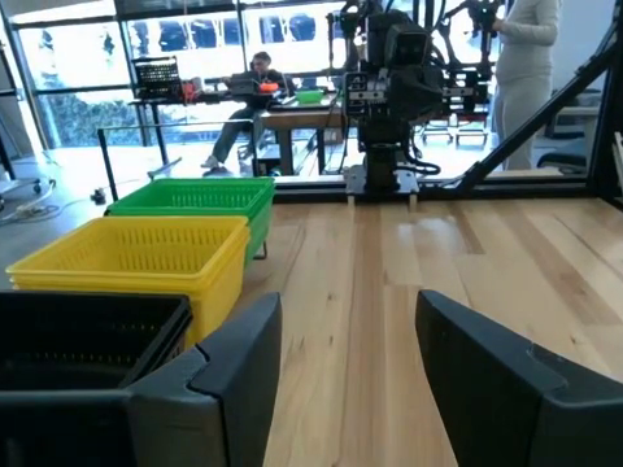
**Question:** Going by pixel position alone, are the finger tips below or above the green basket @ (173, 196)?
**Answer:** Below

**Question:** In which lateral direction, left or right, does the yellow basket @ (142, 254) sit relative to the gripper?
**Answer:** Left

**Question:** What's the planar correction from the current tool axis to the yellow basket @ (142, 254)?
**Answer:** Left by 0.171 m / down by 0.097 m

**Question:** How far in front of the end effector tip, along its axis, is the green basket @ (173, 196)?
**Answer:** 0.403 m

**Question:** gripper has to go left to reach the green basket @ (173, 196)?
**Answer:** Yes

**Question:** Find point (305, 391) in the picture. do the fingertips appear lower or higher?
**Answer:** Higher

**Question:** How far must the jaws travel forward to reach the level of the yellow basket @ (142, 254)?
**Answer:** 0.275 m

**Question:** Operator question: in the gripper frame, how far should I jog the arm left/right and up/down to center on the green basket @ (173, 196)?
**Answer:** Left by 0.177 m / down by 0.072 m

